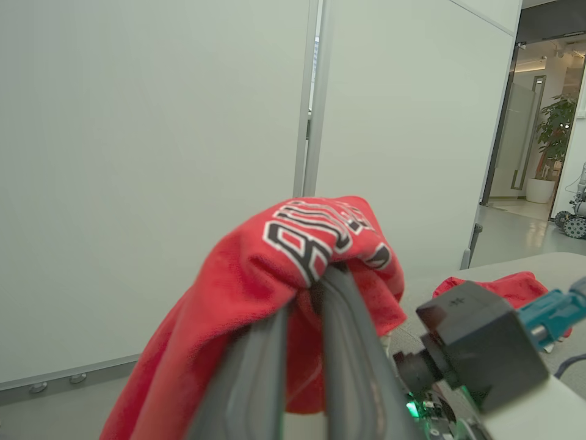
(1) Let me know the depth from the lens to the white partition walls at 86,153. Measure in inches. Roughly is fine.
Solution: 25 inches
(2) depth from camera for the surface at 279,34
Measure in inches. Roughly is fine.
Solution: 30 inches
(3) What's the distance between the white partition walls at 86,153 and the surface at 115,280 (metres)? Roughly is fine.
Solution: 0.30 metres
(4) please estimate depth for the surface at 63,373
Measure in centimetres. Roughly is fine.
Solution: 72 centimetres
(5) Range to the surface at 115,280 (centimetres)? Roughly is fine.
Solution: 72 centimetres
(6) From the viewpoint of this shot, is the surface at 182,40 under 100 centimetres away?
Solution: Yes
